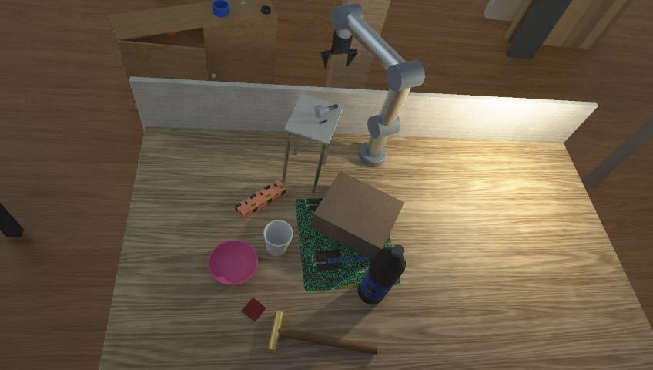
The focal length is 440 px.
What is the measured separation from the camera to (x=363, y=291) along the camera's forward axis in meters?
1.350

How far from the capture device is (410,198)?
1641mm

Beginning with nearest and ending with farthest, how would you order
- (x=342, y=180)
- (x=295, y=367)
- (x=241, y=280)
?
1. (x=295, y=367)
2. (x=241, y=280)
3. (x=342, y=180)

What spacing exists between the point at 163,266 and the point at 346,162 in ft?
2.450

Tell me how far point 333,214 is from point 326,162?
28.3 centimetres

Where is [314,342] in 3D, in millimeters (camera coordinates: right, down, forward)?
(-35, 460, 1285)

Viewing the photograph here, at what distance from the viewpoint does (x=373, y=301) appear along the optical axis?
1359 millimetres

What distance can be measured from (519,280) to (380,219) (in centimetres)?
53.4

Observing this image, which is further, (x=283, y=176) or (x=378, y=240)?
(x=283, y=176)

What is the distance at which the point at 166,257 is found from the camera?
137.5 cm

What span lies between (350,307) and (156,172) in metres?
0.809

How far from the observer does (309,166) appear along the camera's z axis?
165.0cm

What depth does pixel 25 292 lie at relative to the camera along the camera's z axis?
213.3 centimetres

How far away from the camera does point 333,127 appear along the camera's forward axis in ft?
4.509

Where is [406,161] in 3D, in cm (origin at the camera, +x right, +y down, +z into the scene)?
(31.8, -9.3, 173.7)

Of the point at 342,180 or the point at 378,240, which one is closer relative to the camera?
the point at 378,240

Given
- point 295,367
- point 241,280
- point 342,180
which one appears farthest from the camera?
point 342,180

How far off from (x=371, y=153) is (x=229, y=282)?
70.3cm

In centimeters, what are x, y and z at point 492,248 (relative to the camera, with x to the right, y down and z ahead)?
(59.3, 22.7, 157.3)

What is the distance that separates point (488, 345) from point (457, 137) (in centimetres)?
85.1

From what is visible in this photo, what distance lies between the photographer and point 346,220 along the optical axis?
1.435 m

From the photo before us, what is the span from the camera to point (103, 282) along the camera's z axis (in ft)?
7.267
